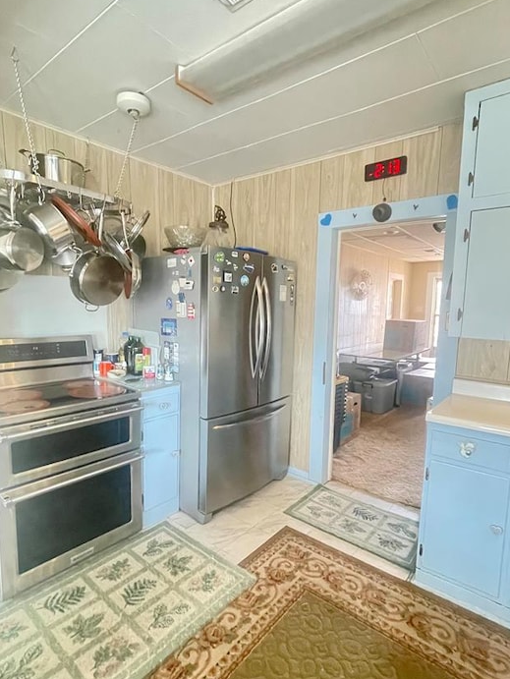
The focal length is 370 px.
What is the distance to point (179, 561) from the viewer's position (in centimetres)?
208

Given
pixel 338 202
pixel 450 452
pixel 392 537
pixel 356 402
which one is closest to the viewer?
pixel 450 452

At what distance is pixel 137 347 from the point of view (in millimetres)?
2712

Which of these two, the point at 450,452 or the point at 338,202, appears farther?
the point at 338,202

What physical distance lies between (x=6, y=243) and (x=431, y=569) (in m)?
2.81

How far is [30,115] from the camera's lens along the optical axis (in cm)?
231

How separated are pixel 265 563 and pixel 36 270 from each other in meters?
2.28

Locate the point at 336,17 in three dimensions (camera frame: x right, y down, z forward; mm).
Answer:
(296, -1172, 1417)

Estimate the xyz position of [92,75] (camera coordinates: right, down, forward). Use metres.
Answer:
(-0.81, -1.31, 1.90)

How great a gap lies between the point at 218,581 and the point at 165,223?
2.66 m

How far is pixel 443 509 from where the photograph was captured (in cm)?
187

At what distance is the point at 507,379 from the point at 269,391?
60.4 inches

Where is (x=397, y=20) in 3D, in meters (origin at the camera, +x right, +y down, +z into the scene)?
(0.56, -1.24, 1.52)

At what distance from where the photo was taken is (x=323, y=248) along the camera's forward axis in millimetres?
2946

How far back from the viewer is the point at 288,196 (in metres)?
3.14

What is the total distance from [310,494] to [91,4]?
3.08 metres

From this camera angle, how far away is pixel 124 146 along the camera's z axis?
109 inches

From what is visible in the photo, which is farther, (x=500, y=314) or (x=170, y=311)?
(x=170, y=311)

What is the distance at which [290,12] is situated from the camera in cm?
146

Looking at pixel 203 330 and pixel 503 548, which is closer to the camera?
pixel 503 548

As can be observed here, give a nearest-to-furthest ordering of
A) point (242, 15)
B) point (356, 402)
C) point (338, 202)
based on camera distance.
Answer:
1. point (242, 15)
2. point (338, 202)
3. point (356, 402)

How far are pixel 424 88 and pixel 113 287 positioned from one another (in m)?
2.03

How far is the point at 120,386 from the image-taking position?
235 centimetres
